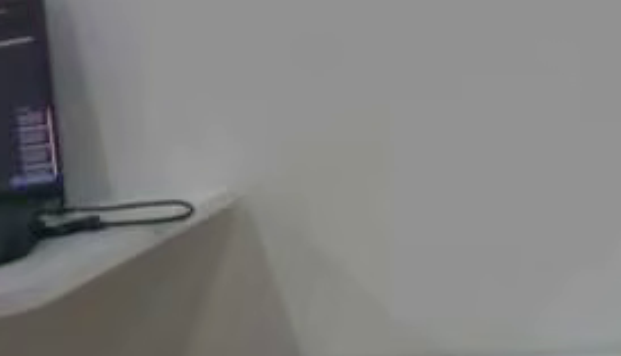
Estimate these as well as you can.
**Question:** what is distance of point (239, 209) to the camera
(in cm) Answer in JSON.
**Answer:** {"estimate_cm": 80.9}

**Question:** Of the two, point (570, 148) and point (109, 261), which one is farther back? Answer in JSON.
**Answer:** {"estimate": "point (570, 148)"}

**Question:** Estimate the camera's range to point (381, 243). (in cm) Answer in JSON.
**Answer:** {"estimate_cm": 76.4}

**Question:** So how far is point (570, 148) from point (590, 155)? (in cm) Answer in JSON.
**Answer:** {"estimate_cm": 2.0}

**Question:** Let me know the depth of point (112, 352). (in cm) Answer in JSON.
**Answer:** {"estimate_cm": 88.5}

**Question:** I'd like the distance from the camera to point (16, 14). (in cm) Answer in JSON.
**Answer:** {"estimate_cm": 81.4}

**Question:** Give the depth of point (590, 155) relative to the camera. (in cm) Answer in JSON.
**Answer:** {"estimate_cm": 68.7}

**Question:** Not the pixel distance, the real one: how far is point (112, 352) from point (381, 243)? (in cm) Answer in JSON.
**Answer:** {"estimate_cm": 35.3}

